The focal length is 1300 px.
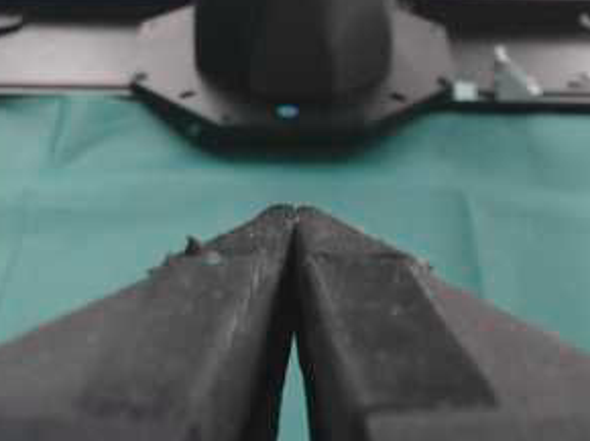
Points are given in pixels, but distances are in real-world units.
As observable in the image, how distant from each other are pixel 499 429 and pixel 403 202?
56.4 centimetres

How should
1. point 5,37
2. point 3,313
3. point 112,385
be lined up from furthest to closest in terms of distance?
point 5,37 → point 3,313 → point 112,385

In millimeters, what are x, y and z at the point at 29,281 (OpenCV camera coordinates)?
(-115, 26, 558)

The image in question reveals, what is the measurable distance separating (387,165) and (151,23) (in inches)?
7.23

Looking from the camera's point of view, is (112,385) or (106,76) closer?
(112,385)

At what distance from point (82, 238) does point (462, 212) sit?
17.9 centimetres

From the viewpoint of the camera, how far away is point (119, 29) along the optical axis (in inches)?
30.38

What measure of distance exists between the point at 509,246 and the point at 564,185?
6.5cm

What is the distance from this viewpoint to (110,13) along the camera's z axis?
2.563ft

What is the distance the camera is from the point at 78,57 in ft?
2.409

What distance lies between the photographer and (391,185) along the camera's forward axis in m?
0.634

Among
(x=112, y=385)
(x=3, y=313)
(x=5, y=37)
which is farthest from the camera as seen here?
(x=5, y=37)

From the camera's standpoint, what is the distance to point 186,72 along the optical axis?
0.693 metres

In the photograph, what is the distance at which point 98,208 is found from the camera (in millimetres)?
607

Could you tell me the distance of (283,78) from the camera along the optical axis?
661 mm

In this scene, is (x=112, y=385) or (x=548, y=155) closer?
(x=112, y=385)

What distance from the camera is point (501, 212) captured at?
62.0 cm

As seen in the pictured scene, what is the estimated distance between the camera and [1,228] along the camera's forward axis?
58.9cm

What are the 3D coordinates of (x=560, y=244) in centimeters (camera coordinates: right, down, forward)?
(12.3, 1.1, 60.3)

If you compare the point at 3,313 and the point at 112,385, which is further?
the point at 3,313

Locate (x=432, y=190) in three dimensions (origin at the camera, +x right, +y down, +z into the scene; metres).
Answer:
(0.067, -0.015, 0.634)

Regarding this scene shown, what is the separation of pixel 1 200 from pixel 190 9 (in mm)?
195

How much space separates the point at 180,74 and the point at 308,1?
91 mm
